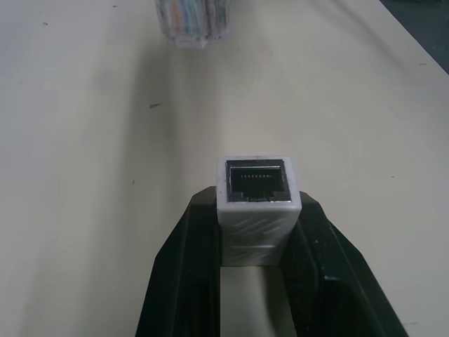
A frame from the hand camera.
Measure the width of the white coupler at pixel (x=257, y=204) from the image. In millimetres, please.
21 mm
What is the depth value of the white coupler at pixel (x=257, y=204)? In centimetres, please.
6.8 cm
